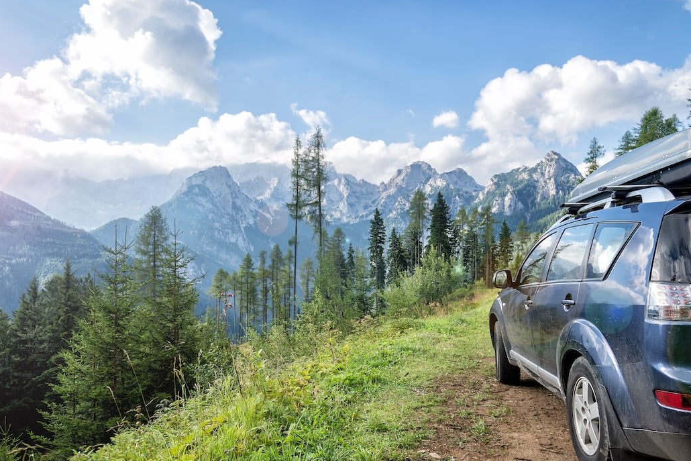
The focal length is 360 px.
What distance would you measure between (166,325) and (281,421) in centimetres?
1166

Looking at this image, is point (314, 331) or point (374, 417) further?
point (314, 331)

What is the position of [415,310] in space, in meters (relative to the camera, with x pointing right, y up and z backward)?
(3.28, -3.77, -16.87)

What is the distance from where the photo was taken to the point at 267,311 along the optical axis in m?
74.3

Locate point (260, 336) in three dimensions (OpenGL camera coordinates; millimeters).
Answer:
(-4985, -6284, -21336)

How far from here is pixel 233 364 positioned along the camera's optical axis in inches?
191

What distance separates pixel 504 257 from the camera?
54.5m

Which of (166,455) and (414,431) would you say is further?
(414,431)

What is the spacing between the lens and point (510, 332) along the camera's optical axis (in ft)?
16.4

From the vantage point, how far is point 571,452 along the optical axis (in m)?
3.32

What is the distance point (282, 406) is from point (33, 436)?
13.5 m

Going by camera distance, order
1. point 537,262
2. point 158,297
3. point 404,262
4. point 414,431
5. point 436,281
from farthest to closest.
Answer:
1. point 404,262
2. point 436,281
3. point 158,297
4. point 537,262
5. point 414,431

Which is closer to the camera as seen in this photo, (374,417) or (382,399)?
(374,417)

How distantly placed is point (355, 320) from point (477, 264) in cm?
5257

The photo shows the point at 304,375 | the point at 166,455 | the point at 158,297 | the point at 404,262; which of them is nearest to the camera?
the point at 166,455

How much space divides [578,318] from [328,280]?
2215 centimetres

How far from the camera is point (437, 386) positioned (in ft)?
18.3

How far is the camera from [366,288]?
109 feet

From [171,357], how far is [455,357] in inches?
429

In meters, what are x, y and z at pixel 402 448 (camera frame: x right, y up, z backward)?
(0.56, -2.15, -3.50)

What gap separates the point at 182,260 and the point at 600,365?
59.5ft

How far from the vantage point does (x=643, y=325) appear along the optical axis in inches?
90.4

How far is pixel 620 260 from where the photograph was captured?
2.74 meters
